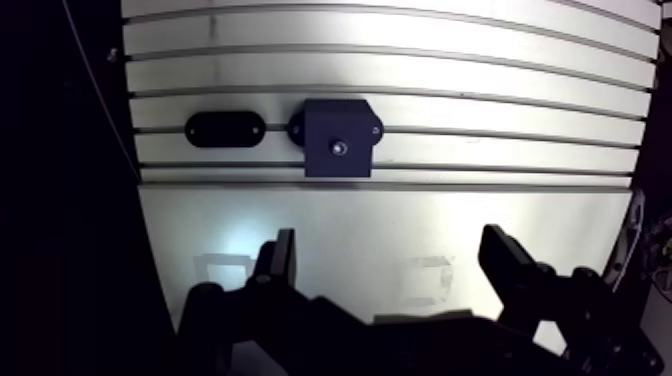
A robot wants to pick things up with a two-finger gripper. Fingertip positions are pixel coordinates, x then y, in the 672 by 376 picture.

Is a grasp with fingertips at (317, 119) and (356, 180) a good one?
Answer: No

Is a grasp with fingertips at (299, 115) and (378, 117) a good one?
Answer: Yes

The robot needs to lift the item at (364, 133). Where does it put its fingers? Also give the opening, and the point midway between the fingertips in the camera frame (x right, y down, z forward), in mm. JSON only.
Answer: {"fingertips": [[298, 138], [377, 138]], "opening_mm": 90, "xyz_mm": [19, -61, 434]}

